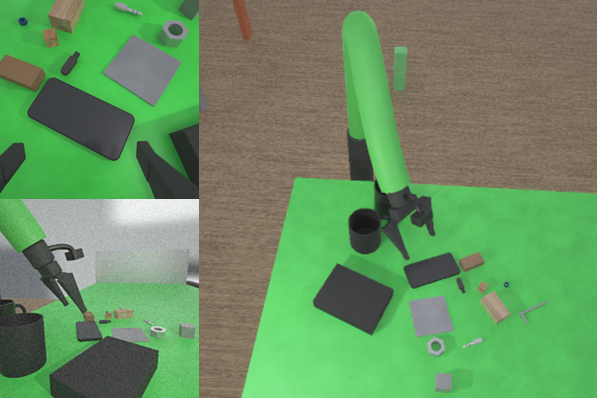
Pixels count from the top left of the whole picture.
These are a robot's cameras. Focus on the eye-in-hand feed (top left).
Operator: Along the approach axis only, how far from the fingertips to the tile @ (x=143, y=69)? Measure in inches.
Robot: about 5.2 in
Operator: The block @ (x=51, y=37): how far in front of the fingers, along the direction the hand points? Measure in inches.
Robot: about 5.5 in
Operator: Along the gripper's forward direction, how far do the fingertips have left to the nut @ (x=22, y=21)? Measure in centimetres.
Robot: about 17.3 cm
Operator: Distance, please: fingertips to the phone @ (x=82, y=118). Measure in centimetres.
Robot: about 8.5 cm
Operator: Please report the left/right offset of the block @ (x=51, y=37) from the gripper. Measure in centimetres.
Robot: 5.8 cm left
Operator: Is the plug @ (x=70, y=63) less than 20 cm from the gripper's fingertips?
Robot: yes
